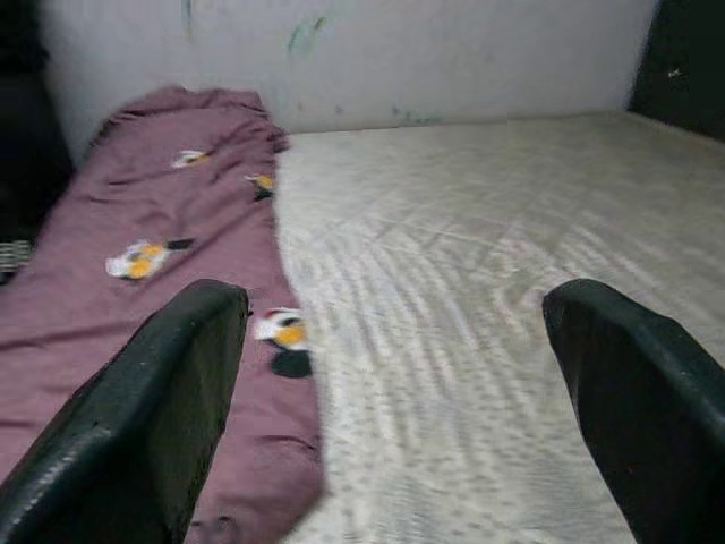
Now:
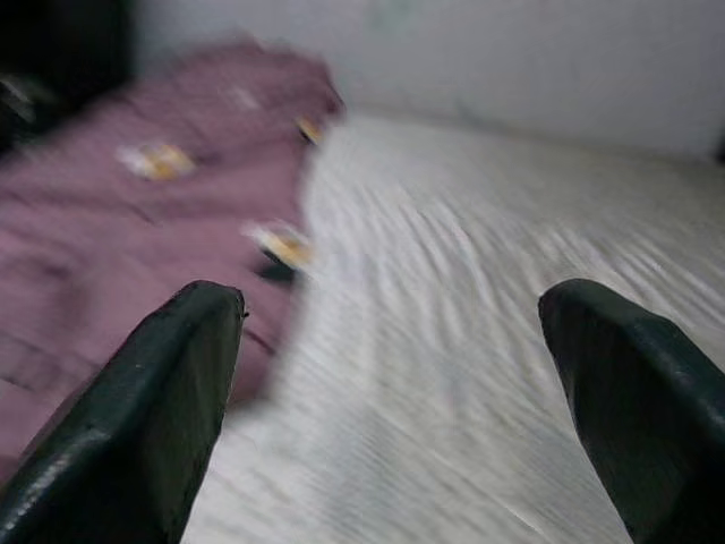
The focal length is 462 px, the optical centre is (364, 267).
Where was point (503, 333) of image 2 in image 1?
[485, 366]
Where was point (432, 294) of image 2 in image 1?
[419, 340]
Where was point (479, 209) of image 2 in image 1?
[436, 229]
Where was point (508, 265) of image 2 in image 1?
[474, 290]
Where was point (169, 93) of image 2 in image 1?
[115, 168]
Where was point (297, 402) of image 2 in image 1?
[343, 485]
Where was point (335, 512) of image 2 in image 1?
out of view
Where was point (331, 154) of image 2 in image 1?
[288, 198]
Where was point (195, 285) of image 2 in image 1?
on the gripper
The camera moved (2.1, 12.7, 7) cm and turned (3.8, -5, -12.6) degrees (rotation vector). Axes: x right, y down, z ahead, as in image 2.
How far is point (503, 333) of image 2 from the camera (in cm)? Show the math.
Same point in image 1: (485, 366)
Lens distortion: small
Corrected for the turn = (485, 366) rotated by (-3.8, 5, 12.6) degrees = (502, 431)
Parallax in y = 431 - 333 = 98 px
Pixels from centre = 431 - 267 = 164 px
Depth = (focal length * move down - pixels from centre * move ahead) / parallax = (462 * 12.7 - 164 * 7) / 98 = (5867.4 - 1148) / 98 = 4719.4 / 98 = 48.2 cm
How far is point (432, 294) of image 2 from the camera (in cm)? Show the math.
Same point in image 1: (419, 340)
Lens distortion: small
Corrected for the turn = (419, 340) rotated by (-3.8, 5, 12.6) degrees = (440, 388)
Parallax in y = 388 - 294 = 94 px
Pixels from centre = 388 - 267 = 121 px
Depth = (focal length * move down - pixels from centre * move ahead) / parallax = (462 * 12.7 - 121 * 7) / 94 = (5867.4 - 847) / 94 = 5020.4 / 94 = 53.4 cm
